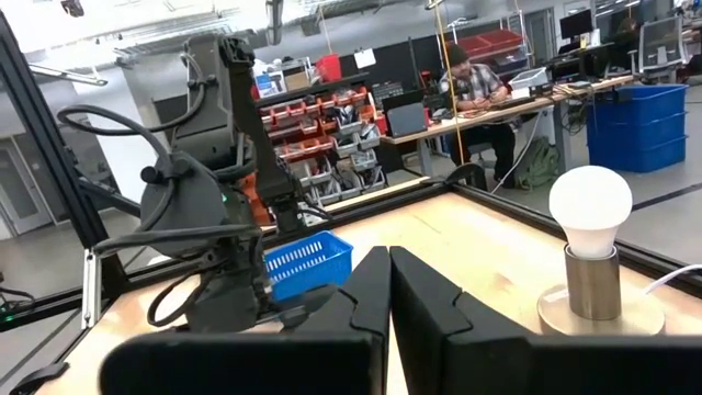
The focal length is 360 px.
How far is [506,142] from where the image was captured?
2725 millimetres

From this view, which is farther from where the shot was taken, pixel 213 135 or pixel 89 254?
pixel 89 254

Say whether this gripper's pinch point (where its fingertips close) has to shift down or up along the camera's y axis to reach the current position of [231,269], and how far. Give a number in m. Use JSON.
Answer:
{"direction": "down", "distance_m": 0.042}

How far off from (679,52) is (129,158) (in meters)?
5.73

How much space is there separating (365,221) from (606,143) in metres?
2.70

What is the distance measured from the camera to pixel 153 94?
13.879 ft

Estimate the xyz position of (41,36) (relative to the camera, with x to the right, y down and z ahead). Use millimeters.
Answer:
(-3134, -1634, 3548)

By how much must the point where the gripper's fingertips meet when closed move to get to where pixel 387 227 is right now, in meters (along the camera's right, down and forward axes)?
(0.056, 0.035, 0.574)

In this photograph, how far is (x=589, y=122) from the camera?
8.917 ft

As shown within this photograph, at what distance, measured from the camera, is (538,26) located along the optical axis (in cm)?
399.0

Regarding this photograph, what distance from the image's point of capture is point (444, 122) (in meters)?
2.36

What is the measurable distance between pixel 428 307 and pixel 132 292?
797 mm

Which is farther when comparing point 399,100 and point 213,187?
point 399,100

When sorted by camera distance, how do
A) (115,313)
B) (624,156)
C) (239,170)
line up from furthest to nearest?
(624,156) → (115,313) → (239,170)

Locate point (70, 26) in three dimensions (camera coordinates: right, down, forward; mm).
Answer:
(-2863, -1749, 3575)

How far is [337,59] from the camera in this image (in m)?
2.21

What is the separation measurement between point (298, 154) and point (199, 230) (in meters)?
2.00

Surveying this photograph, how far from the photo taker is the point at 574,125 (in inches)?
108.69

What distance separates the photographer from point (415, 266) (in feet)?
0.29

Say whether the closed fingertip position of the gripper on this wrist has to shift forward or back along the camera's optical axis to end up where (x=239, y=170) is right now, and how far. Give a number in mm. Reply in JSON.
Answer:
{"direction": "forward", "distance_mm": 219}

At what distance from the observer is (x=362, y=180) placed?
2.33 m

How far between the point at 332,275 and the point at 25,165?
5329mm

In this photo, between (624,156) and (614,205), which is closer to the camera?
(614,205)

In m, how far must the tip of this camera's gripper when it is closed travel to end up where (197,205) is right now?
0.20

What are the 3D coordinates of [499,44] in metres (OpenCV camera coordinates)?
(1.524, -1.613, 3.681)

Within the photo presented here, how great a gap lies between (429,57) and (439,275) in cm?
412.2

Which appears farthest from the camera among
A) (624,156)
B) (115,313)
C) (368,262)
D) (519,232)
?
(624,156)
